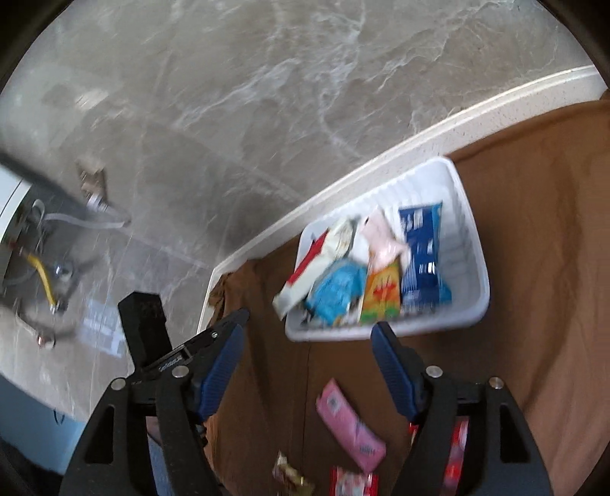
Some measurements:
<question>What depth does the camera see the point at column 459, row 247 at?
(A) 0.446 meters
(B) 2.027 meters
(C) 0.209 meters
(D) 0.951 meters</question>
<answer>(C) 0.209 meters</answer>
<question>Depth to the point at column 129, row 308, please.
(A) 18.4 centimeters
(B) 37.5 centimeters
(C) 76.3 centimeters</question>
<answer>(A) 18.4 centimeters</answer>
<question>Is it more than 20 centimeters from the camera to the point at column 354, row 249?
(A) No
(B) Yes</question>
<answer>(B) Yes</answer>
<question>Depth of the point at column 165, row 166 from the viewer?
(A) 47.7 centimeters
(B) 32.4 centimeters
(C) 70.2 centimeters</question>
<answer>(B) 32.4 centimeters</answer>
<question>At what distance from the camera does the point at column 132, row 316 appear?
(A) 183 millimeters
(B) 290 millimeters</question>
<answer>(A) 183 millimeters</answer>
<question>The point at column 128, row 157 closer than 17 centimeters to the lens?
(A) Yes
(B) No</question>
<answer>(B) No</answer>
